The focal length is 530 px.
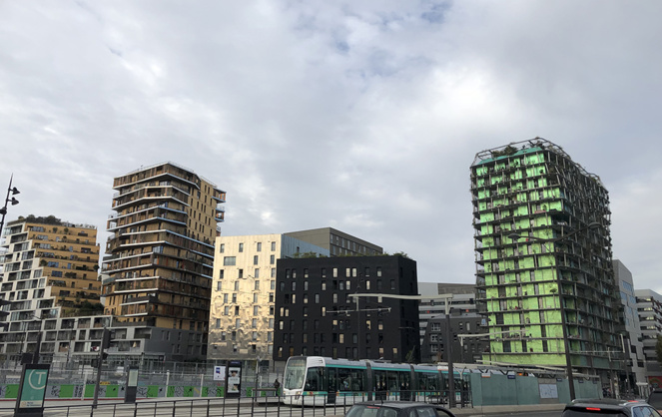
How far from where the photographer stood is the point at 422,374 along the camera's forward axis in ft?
138

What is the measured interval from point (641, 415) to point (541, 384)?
106 ft

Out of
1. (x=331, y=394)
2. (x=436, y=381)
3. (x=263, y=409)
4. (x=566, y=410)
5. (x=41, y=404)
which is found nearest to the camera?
(x=566, y=410)

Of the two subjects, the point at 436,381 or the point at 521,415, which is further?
the point at 436,381

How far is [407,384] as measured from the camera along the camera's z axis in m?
40.4

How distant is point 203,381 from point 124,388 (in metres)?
6.06

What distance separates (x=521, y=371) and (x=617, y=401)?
53.4 m

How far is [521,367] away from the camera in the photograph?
6931 centimetres

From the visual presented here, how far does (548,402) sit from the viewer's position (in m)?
40.3

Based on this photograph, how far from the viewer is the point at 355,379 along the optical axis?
37.5 meters

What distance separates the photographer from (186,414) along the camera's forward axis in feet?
88.3

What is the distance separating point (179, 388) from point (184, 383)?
2.57 feet

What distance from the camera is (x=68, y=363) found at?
6631cm

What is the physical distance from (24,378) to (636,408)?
55.8 ft

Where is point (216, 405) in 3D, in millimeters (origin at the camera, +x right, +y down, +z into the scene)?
(-6297, 10814, 29234)

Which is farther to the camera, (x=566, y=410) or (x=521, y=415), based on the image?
(x=521, y=415)

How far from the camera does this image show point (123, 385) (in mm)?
40906

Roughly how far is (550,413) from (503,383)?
16.1 ft

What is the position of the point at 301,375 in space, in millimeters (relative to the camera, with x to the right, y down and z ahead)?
(-2016, 11255, 35875)

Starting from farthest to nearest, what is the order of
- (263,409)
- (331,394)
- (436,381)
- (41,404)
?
(436,381) > (331,394) > (263,409) > (41,404)

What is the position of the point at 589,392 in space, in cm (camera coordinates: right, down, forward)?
(2141, 1525, 4412)

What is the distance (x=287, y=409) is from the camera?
30.8 m

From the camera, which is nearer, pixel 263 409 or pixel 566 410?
pixel 566 410
